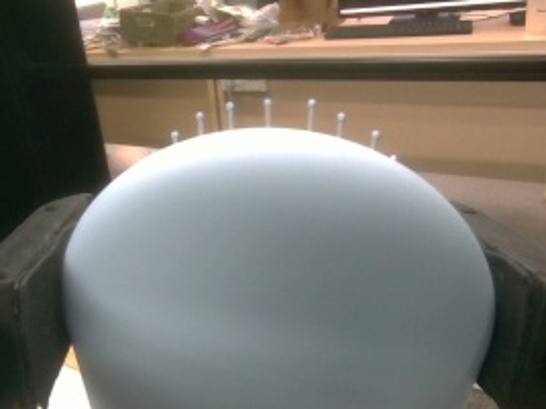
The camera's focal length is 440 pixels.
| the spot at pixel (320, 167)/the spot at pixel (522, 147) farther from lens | the spot at pixel (522, 147) |
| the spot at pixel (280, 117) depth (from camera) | 1.61 m |
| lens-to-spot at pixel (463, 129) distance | 1.44 m |
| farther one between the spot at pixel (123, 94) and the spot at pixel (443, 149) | the spot at pixel (123, 94) |
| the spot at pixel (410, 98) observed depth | 1.44 m |
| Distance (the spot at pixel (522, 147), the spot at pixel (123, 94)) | 1.42 m |
